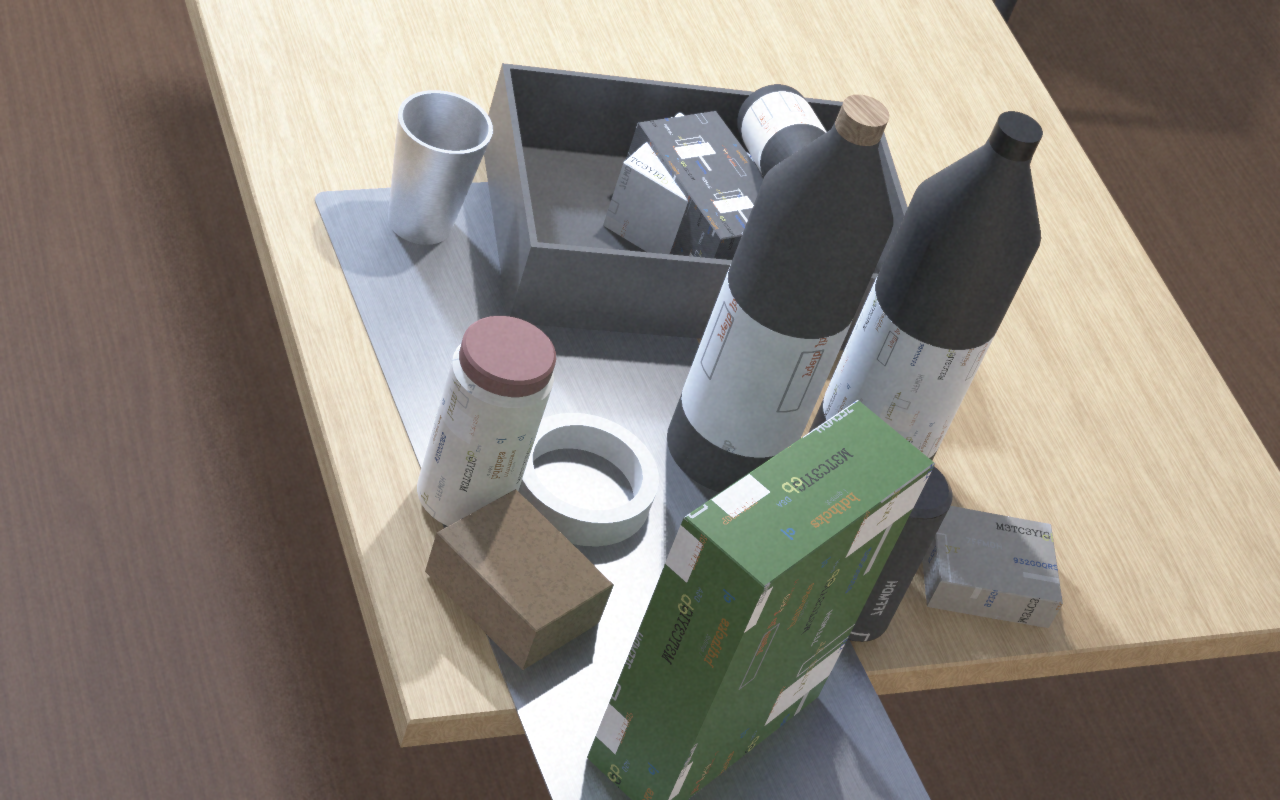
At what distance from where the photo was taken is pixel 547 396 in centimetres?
152.9

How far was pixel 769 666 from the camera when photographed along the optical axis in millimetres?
1434

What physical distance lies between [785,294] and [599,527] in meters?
0.199

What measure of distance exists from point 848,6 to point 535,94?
40.3 cm

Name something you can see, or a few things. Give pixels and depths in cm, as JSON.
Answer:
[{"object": "jar", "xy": [486, 417], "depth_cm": 151.7}]

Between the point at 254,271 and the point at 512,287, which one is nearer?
the point at 512,287

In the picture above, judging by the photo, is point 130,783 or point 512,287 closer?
point 512,287

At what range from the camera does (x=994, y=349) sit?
6.116 ft

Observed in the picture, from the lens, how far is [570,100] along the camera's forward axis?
1.857m

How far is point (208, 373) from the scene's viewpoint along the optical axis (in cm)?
286.0

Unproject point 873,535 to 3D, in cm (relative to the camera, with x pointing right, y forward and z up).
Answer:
(13.6, 142.0, -7.9)

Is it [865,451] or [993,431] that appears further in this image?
[993,431]

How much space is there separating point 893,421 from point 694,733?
335 millimetres

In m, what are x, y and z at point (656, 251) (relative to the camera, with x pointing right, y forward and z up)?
(0.012, 1.826, 0.111)

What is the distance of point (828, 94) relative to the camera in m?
2.037

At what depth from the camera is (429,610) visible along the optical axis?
1.548 meters

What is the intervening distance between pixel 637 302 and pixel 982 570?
0.312 meters

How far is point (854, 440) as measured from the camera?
1.416 metres
